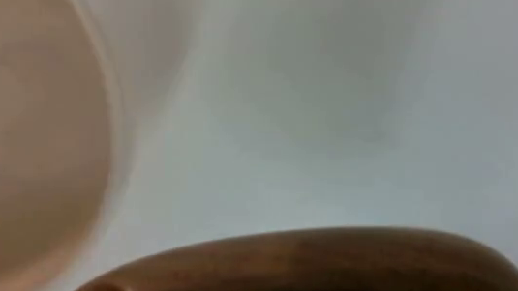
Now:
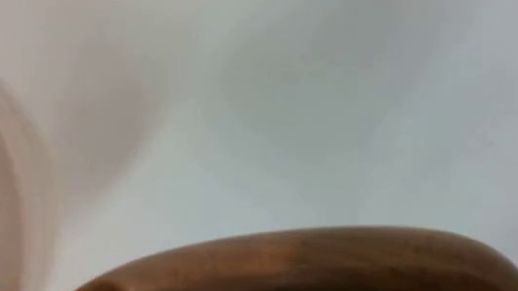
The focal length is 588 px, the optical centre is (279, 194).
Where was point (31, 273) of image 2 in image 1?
[108, 182]
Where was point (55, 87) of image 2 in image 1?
[101, 6]
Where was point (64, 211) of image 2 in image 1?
[128, 121]
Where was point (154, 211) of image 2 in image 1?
[208, 109]
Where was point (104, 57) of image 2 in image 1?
out of view
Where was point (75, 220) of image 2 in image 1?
[138, 128]
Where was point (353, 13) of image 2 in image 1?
out of view
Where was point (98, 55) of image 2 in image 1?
out of view
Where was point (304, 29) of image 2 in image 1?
out of view
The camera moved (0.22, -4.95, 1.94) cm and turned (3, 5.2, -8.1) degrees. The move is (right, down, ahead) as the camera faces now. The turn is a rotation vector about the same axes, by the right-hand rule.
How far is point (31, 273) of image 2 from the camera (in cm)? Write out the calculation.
Same point in image 1: (108, 182)
Lens distortion: small
Without the rotation = (108, 182) rotated by (-3, -5.2, 8.1) degrees = (50, 184)
Disparity in y = 184 − 273 = -89 px
Pixels from centre = 184 − 194 = -10 px
Depth = (focal length × move down − pixels from centre × move ahead) / disparity = (588 × (-4.95) − (-10) × 1.94) / (-89) = (-2910.6 − (-19.4)) / (-89) = -2891.2 / (-89) = 32.5 cm
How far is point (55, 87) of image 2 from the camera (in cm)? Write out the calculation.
Same point in image 1: (101, 6)
Lens distortion: small
Without the rotation = (101, 6) rotated by (-3, -5.2, 8.1) degrees = (72, 7)
Disparity in y = 7 − 87 = -80 px
Pixels from centre = 7 − 194 = -187 px
Depth = (focal length × move down − pixels from centre × move ahead) / disparity = (588 × (-4.95) − (-187) × 1.94) / (-80) = (-2910.6 − (-362.78)) / (-80) = -2547.82 / (-80) = 31.8 cm
